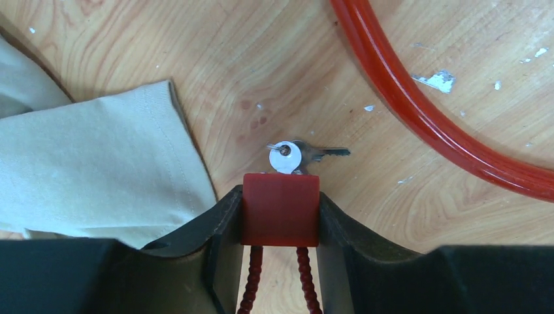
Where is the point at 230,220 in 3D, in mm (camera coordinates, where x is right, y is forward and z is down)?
(-18, 98, 21)

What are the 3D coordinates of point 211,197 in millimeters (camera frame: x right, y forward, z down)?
(-42, 169, 22)

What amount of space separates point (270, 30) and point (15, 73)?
141mm

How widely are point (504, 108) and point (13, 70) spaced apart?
23.6 centimetres

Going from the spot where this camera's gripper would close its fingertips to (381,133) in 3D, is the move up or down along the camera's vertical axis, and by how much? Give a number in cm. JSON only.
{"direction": "up", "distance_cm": 3.0}

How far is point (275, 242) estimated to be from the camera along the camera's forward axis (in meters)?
0.114

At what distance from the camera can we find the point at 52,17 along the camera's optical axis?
14.7cm

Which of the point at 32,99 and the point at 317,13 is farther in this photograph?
the point at 32,99

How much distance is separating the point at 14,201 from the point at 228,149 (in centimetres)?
11.9

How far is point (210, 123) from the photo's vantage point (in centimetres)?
15.0

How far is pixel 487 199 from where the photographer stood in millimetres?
127

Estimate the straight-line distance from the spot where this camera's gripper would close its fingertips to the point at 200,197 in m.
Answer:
0.052

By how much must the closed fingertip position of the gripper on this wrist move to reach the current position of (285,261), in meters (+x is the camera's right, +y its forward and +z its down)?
(0.003, 0.032, 0.047)

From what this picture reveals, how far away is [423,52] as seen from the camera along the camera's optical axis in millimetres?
108

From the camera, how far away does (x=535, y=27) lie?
0.096 metres

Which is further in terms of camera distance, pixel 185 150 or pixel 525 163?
pixel 185 150

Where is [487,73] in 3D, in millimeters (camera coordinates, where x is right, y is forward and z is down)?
(78, 105, -33)

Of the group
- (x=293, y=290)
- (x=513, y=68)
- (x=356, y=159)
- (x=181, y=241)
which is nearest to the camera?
(x=181, y=241)

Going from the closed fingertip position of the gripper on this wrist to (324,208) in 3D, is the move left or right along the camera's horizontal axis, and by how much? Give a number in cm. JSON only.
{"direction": "right", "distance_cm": 1.8}

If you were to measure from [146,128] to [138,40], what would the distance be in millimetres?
45

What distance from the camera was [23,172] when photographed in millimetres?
145

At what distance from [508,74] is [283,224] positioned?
102mm

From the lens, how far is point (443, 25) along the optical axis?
0.102 m

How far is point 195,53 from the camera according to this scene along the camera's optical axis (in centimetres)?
13.4

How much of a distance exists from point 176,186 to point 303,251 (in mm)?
87

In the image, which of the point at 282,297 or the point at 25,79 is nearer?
the point at 25,79

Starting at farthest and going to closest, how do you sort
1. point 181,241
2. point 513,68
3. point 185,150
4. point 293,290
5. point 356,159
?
1. point 293,290
2. point 185,150
3. point 356,159
4. point 513,68
5. point 181,241
